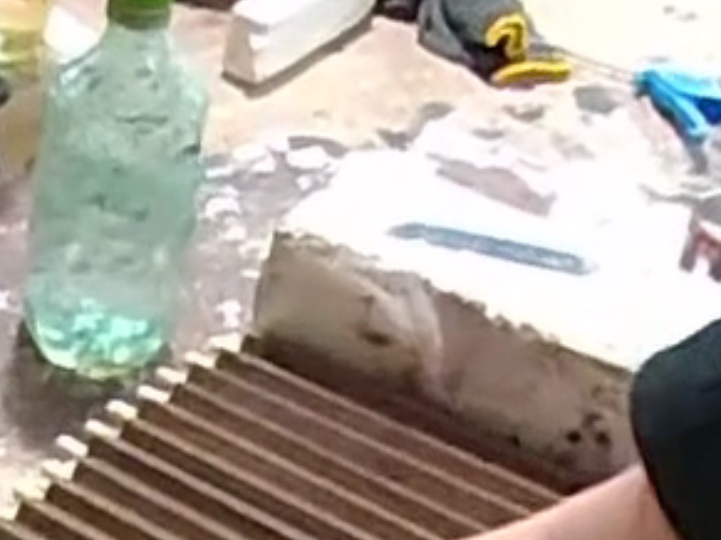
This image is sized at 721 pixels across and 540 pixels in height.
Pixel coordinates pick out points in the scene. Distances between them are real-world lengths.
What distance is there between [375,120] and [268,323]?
37.8cm

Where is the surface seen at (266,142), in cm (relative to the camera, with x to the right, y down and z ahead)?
(-6.3, -8.5, 106.0)

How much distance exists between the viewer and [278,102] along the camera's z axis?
1.107 m

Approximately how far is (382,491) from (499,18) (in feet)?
2.028

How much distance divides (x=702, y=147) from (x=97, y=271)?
550 mm

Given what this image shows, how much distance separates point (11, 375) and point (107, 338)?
0.054 m

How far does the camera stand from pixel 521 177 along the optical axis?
1077 millimetres

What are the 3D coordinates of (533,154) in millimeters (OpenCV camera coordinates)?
(117, -80, 1123)

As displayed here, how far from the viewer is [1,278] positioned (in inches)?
33.73

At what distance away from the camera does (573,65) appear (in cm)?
125.7

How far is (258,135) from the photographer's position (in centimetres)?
106.6

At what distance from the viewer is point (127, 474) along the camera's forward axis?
26.57 inches

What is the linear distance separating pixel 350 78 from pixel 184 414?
49.5 cm

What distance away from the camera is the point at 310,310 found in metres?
0.764

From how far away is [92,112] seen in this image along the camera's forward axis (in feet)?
2.422

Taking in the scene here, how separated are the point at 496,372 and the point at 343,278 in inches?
3.19

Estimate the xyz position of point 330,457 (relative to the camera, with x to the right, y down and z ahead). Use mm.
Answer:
(-14, 83, 714)

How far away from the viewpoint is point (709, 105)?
122.3cm
